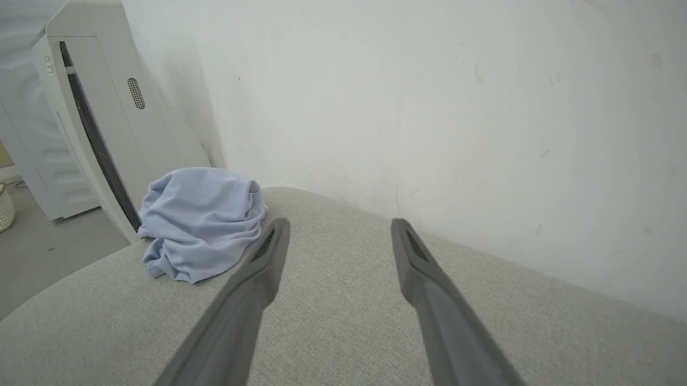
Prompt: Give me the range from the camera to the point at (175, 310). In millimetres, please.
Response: 278 mm.

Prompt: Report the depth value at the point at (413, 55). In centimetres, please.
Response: 44.3 cm.

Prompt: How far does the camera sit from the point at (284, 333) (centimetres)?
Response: 24.7 cm.

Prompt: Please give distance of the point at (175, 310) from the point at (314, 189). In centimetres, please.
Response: 49.8 cm.

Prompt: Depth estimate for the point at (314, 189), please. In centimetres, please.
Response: 74.7 cm.

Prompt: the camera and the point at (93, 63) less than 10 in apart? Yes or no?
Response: No.

